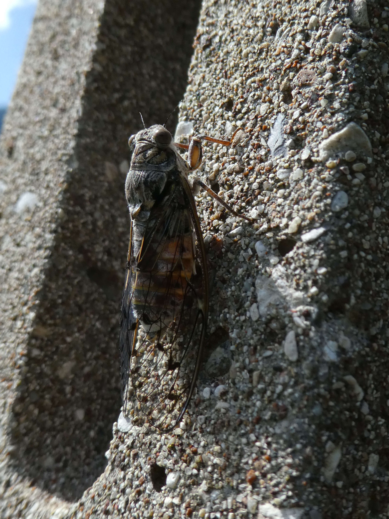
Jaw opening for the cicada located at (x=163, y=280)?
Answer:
Somewhere near 1.2 cm.
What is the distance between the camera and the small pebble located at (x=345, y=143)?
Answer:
9.2 cm or so.
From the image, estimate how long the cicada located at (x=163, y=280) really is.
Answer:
Best guess, 4.6 cm.
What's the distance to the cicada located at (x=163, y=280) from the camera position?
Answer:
10.1 cm.
